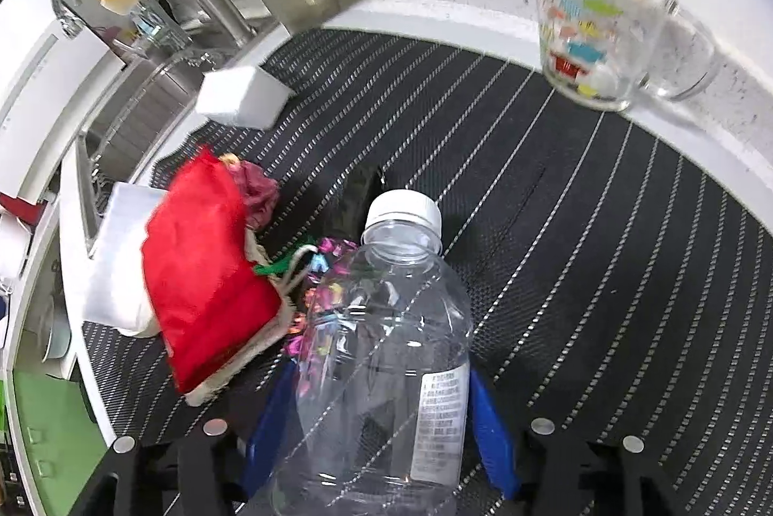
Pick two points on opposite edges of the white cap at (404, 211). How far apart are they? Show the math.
Real span ≈ 3.0 cm
Endpoints: (370, 206), (440, 217)
Apparent span = √((440 − 370)² + (217 − 206)²) = 71 px
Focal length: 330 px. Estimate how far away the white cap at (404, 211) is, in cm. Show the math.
Distance from the camera = focal length × real span / apparent span = 330 × 3.0 / 71 = 13.9 cm
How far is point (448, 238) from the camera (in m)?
0.16
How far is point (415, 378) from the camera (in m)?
0.09
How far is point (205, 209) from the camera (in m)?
0.14
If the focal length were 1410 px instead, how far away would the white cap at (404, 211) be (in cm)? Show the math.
Distance from the camera = focal length × real span / apparent span = 1410 × 3.0 / 71 = 59.6 cm
